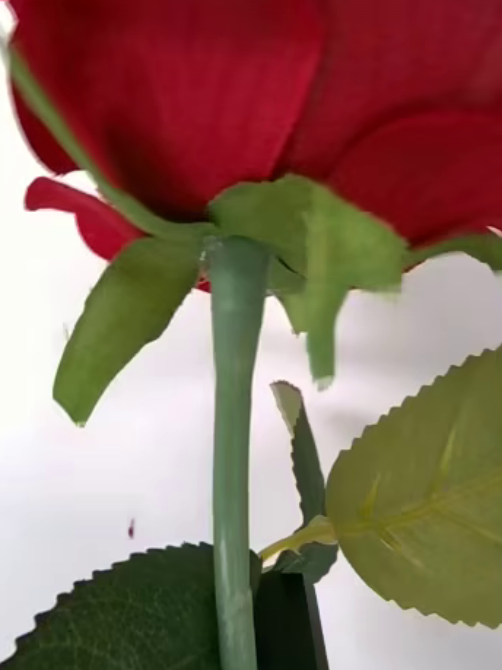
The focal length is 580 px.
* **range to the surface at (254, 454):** 17.9 cm
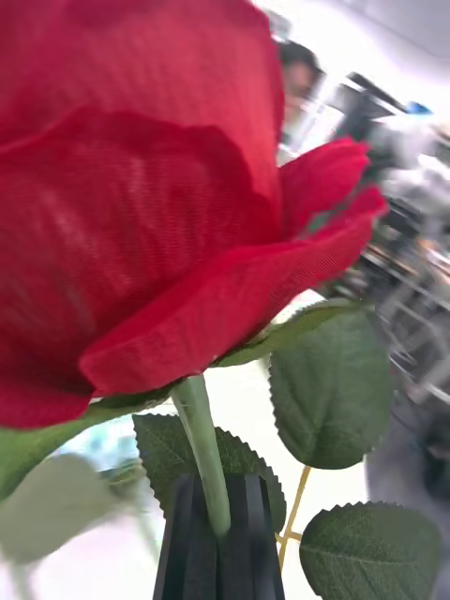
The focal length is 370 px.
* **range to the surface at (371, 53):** 444.6 cm
